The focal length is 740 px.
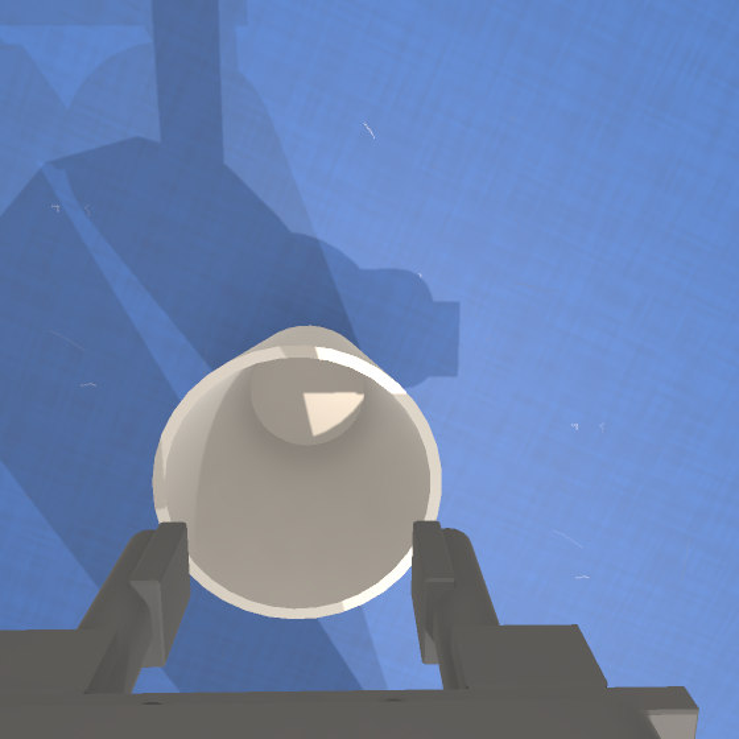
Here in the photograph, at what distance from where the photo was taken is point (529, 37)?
27.8 cm

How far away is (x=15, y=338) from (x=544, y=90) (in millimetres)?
225

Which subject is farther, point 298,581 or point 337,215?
point 337,215

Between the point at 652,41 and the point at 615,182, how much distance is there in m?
0.053

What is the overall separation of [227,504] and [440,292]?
12.2cm

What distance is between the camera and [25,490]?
300 millimetres

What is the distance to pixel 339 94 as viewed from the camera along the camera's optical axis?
0.911ft

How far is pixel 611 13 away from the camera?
10.94 inches

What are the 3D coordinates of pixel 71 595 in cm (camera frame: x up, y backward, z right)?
(-9.5, -31.0, -12.5)

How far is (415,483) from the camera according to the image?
0.206 metres

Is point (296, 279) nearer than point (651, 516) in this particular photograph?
Yes

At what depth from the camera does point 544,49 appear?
279mm

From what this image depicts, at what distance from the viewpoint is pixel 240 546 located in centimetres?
21.4

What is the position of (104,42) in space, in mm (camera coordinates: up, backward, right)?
(119, -269, -96)

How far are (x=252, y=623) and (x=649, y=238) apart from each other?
230mm

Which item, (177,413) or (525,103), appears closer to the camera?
(177,413)

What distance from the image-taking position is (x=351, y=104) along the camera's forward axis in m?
0.279
